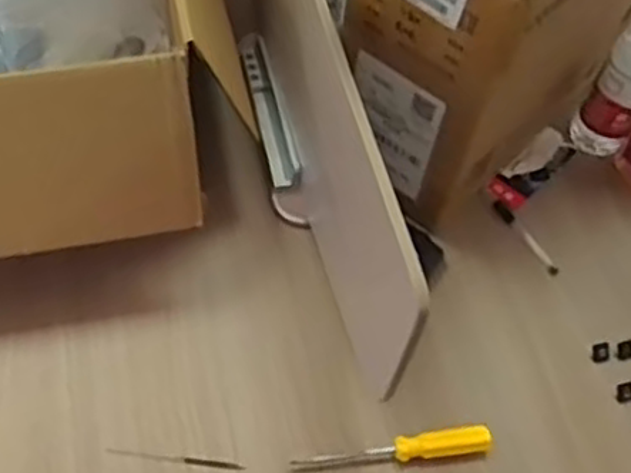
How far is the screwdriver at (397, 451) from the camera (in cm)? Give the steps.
Opposite edges: (289, 464), (492, 438)
Actual size parallel to the image plane ≈ 18.6 cm
Apparent size = √((492 − 289)² + (464 − 438)²) = 205 px
Focal length ≈ 850 px
Distance from the camera = focal length × actual size / apparent size = 850 × 18.6 / 205 = 77.1 cm
